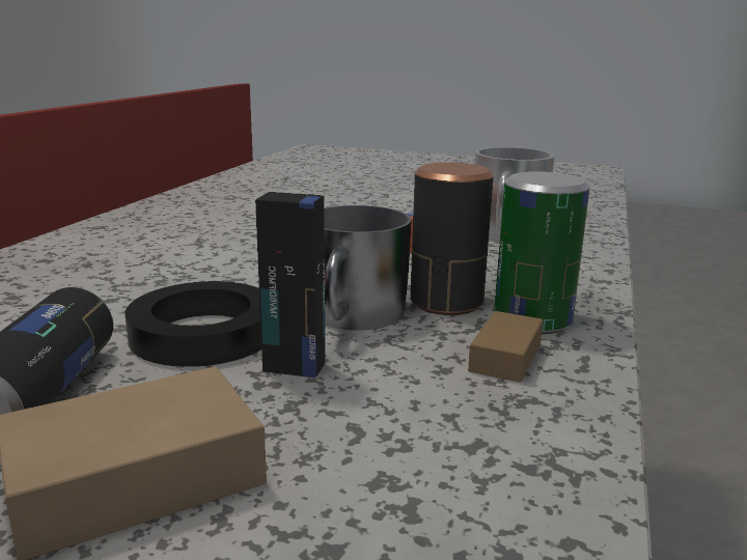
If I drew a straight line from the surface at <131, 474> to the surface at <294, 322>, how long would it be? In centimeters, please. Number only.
16.9
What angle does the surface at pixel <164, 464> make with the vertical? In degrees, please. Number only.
0
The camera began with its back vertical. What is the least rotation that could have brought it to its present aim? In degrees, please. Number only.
20
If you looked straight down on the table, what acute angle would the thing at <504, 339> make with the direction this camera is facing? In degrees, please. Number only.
23
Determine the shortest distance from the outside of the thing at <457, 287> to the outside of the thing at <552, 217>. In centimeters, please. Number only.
1.3
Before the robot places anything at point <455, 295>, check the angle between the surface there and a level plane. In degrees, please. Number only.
90
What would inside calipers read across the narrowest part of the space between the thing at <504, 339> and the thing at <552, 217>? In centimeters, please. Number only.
1.4
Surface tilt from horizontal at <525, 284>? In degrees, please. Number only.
90
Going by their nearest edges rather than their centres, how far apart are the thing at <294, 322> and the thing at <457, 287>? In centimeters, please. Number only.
12.8
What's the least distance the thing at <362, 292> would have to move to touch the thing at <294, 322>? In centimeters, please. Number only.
2.1
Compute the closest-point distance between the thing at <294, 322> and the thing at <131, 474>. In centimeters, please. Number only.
6.4
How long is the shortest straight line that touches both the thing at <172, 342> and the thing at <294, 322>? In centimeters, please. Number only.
1.7
